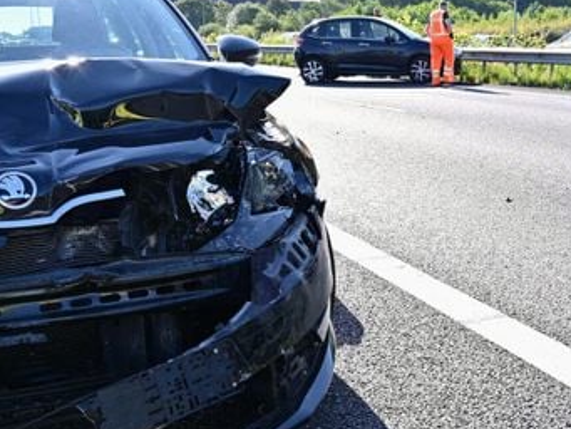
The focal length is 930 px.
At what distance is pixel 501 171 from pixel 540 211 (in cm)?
165

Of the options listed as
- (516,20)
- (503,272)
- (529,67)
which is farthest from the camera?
(516,20)

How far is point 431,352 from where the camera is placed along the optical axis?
3.57 metres

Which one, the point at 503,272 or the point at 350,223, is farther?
the point at 350,223

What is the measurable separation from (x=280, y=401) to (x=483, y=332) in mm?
1525

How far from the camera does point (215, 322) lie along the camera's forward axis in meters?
2.36

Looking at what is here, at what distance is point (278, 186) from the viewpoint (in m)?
2.71

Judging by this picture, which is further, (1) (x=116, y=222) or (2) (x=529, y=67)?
(2) (x=529, y=67)

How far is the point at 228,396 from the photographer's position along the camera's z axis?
2313 millimetres

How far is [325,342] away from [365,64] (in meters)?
17.6

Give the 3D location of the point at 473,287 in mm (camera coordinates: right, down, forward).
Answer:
(895, 350, 4400)

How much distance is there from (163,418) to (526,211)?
14.2 ft

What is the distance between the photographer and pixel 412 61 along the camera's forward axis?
19.4m

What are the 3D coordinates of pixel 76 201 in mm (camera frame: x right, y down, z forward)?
(-492, -31, 2295)

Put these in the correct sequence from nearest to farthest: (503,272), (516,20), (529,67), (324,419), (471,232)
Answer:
1. (324,419)
2. (503,272)
3. (471,232)
4. (529,67)
5. (516,20)

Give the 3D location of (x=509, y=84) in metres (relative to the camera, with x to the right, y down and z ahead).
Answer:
(4.63, -2.68, 18.83)

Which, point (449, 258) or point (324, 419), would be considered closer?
point (324, 419)

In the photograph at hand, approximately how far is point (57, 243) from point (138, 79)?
1.68 ft

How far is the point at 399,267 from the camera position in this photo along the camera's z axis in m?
4.79

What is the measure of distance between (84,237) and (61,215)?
0.25ft

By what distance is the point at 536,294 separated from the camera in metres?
4.25

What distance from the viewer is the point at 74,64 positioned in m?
2.55

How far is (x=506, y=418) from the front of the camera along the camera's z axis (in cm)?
295
